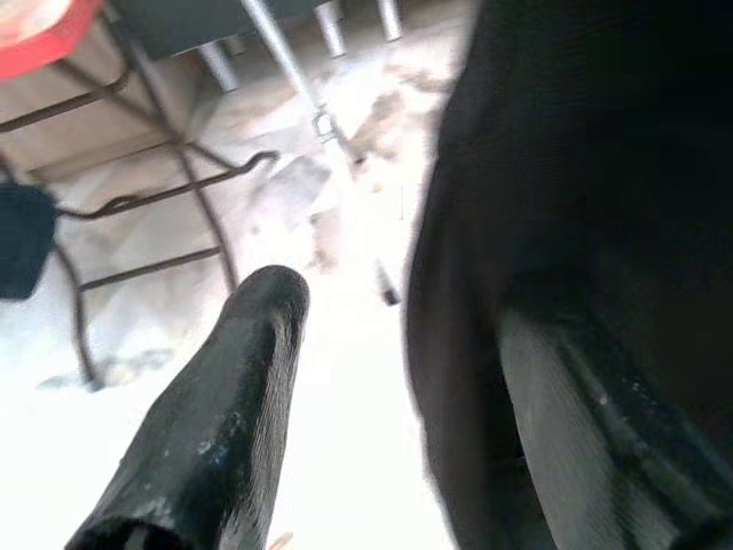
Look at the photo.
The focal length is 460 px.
Relative to the camera, the spot at (542, 374) sits at a depth of 0.074 m.
The spot at (77, 327) has a depth from the camera of 0.987 m.
The distance from the camera to the spot at (346, 334) is 0.922 m.
Straight-line distance, the spot at (346, 334) to the spot at (528, 311): 0.847 m.
The distance between the camera and the spot at (528, 311) comes out to 0.083 m.
